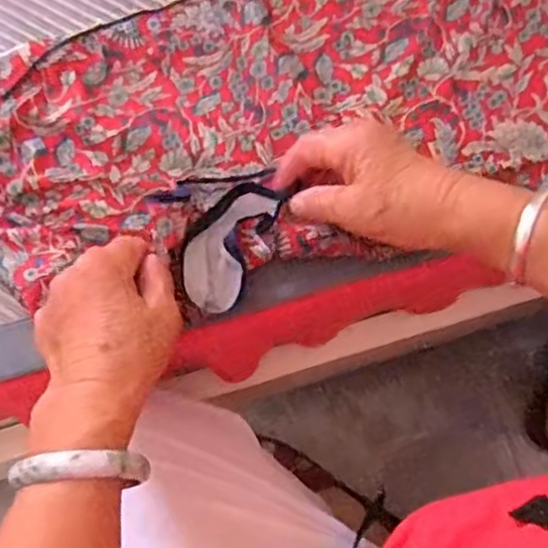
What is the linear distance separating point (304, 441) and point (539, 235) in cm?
58.3

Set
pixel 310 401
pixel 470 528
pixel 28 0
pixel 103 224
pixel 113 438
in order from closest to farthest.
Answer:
pixel 113 438, pixel 470 528, pixel 103 224, pixel 28 0, pixel 310 401

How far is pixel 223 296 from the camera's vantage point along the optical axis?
0.458 m

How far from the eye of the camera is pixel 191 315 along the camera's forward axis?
456mm

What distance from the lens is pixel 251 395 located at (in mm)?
865

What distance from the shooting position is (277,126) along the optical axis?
1.668ft

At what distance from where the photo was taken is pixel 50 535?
1.016 feet

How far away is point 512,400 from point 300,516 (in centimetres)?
44.8

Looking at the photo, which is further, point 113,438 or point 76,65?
point 76,65

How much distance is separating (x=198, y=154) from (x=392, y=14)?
18.5 cm

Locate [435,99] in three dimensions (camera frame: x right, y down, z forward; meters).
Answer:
(0.119, -0.127, 0.512)

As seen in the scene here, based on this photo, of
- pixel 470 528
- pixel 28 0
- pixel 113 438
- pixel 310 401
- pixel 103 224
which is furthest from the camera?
pixel 310 401

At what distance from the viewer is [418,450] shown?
0.878m

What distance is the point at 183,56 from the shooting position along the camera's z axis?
52.0 centimetres

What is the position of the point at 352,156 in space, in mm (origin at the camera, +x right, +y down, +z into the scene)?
(46, -68, 408)

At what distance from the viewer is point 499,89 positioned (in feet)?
1.698

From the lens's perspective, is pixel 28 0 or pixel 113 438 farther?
pixel 28 0

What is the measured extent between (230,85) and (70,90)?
4.62 inches

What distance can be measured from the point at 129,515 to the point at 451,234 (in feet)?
0.930

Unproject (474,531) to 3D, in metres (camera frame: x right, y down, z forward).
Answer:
(0.121, 0.157, 0.402)

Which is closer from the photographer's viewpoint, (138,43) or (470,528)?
(470,528)

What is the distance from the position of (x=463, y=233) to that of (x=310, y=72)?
19.9 centimetres

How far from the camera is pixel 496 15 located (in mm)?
533
